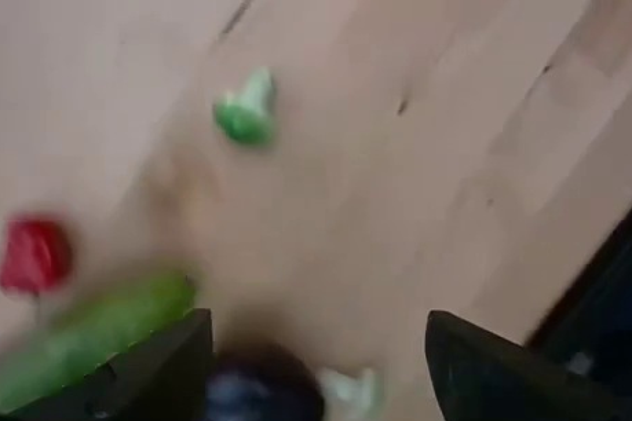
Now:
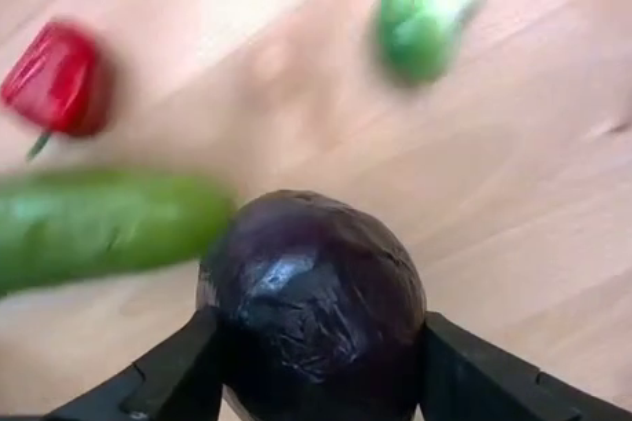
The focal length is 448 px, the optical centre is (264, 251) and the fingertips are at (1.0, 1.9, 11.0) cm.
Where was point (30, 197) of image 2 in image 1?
[55, 341]
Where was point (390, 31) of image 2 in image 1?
[229, 127]
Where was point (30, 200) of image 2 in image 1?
[56, 343]
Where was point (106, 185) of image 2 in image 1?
[99, 307]
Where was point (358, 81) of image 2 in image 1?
[226, 158]
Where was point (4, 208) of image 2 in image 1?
[41, 357]
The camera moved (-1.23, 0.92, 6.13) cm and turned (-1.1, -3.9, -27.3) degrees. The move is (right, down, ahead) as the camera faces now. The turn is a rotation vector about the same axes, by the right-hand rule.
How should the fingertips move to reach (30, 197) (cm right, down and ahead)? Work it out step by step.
Same point in image 1: (55, 341)
Lens distortion: small
Corrected for the turn = (55, 341) rotated by (1.1, 3.9, 27.3) degrees = (75, 234)
Disparity in x = 75 - 30 = 45 px
Pixels from centre = 75 - 264 = -189 px
Depth = (focal length · move right - pixels from centre · move ahead) / disparity = (448 · (-1.23) - (-189) · 6.13) / 45 = (-551.04 - (-1158.57)) / 45 = 607.53 / 45 = 13.5 cm
Right of the camera = (x - centre x) · depth / focal length = (30 - 264) · 13.5 / 448 = -7.1 cm
Down from the camera = (y - centre y) · depth / focal length = (197 - 251) · 13.5 / 448 = -1.6 cm
Offset = (right, down, depth) - fingertips = (-7.1, -1.6, 13.5) - (1.0, 1.9, 11.0) = (-8.1, -3.5, 2.5) cm
Between the fingers? no
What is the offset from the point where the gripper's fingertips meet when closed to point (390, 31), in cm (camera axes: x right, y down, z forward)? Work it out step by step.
Same point in image 1: (229, 127)
Lens distortion: small
Corrected for the turn = (229, 127) rotated by (1.1, 3.9, 27.3) degrees = (321, 123)
Disparity in y = 123 - 31 = 92 px
Pixels from centre = 123 - 251 = -128 px
Depth = (focal length · move down - pixels from centre · move ahead) / disparity = (448 · 0.92 - (-128) · 6.13) / 92 = (412.16 - (-784.64)) / 92 = 1196.8 / 92 = 13.0 cm
Right of the camera = (x - centre x) · depth / focal length = (390 - 264) · 13.0 / 448 = 3.7 cm
Down from the camera = (y - centre y) · depth / focal length = (31 - 251) · 13.0 / 448 = -6.4 cm
Offset = (right, down, depth) - fingertips = (3.7, -6.4, 13.0) - (1.0, 1.9, 11.0) = (2.7, -8.3, 2.0) cm
Between the fingers? no
